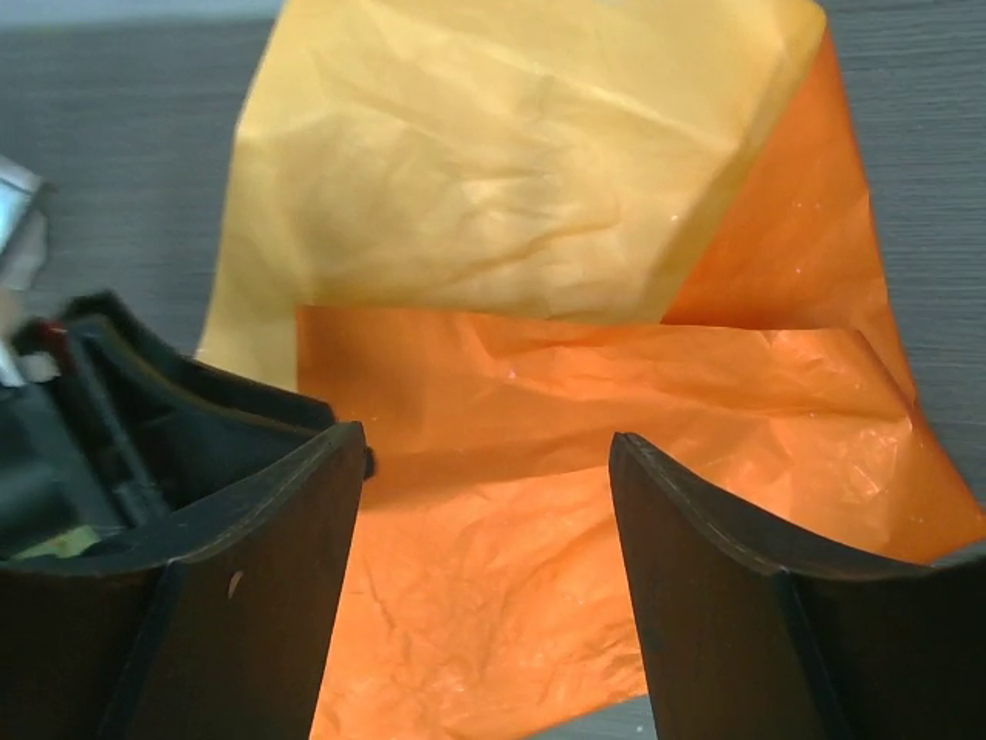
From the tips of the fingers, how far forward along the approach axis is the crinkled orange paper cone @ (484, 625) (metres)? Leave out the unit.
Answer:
0.017
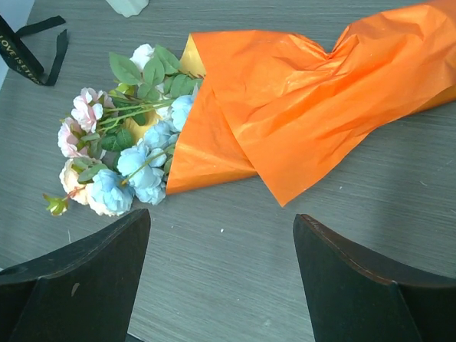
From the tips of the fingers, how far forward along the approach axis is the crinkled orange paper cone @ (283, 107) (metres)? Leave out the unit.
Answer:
0.230
